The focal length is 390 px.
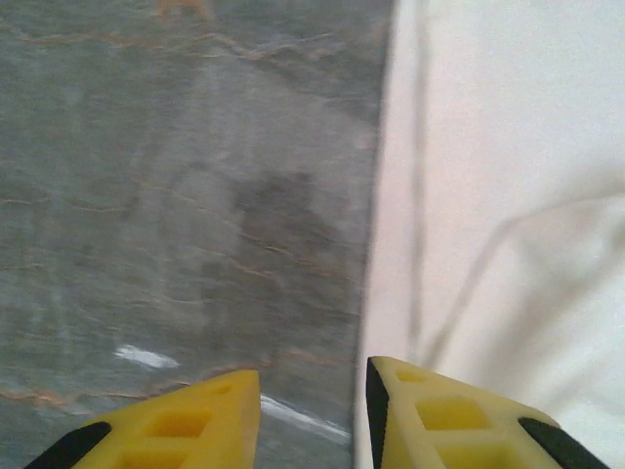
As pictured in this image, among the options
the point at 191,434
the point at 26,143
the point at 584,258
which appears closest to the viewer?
the point at 191,434

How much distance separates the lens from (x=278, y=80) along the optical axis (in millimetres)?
136

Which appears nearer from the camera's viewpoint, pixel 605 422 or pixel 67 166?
pixel 67 166

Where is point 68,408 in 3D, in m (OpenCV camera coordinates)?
(-0.088, 0.064, 0.140)

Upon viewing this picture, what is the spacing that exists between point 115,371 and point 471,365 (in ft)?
0.45

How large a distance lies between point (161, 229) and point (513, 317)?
0.456ft

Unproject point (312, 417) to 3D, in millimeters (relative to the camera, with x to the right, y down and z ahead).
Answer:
(2, 71, 148)

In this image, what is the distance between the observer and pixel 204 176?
0.14 metres

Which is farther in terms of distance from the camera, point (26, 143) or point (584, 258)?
point (584, 258)

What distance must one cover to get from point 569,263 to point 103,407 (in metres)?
0.19

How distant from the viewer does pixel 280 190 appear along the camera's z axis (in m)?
0.14

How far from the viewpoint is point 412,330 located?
14.8cm

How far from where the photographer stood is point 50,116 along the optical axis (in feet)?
0.43

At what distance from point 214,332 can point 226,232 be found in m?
0.04

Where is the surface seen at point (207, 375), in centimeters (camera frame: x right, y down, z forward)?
(-3.8, 5.2, 14.3)

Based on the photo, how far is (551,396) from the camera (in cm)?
15.6

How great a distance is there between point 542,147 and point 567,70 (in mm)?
30

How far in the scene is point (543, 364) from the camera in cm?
15.4

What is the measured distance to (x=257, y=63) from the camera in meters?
0.14

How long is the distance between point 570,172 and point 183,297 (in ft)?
0.51

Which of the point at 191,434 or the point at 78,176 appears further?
the point at 78,176

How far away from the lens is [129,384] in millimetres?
141

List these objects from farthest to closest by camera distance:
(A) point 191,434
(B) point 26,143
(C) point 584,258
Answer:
(C) point 584,258 > (B) point 26,143 > (A) point 191,434
